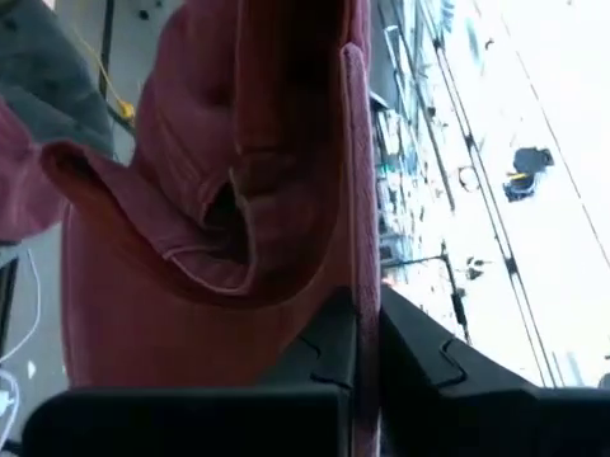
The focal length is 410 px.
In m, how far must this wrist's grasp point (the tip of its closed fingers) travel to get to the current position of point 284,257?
0.038

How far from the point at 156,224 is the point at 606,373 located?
382.1 centimetres

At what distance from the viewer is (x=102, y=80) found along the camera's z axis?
2.358m

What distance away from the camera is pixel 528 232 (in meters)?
3.513

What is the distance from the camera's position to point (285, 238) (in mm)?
139

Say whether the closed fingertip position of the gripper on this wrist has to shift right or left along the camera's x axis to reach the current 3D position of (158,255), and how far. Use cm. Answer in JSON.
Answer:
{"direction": "left", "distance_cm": 6.9}

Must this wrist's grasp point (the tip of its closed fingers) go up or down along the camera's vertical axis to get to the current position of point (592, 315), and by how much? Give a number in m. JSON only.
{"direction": "down", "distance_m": 0.661}

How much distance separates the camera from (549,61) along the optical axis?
347.9 cm

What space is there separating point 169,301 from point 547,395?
141 millimetres

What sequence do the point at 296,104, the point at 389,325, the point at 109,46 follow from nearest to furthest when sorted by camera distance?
the point at 389,325 < the point at 296,104 < the point at 109,46

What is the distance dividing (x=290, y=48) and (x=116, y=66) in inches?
110.73

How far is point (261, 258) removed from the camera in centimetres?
14.0

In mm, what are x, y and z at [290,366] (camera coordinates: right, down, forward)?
(-2, 21, 63)

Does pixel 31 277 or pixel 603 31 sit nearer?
pixel 31 277

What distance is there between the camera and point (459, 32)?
168.29 inches

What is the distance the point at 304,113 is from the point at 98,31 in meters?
2.801

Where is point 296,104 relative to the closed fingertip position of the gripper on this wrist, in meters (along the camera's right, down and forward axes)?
(-0.017, -0.060, 0.028)

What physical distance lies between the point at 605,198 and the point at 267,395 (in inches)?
153.99

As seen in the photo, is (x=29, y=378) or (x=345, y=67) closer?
(x=345, y=67)

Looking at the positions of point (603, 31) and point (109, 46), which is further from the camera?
point (603, 31)

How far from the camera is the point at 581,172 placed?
3.284m

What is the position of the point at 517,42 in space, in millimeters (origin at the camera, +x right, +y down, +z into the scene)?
(1987, -1736, 3730)

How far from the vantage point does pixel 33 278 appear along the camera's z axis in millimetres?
603

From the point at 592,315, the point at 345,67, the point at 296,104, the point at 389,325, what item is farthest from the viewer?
the point at 592,315

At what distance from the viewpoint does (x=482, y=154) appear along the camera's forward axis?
3913mm

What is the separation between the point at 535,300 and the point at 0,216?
382.6 centimetres

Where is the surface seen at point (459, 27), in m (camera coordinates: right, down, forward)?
(1.641, -2.137, 4.273)
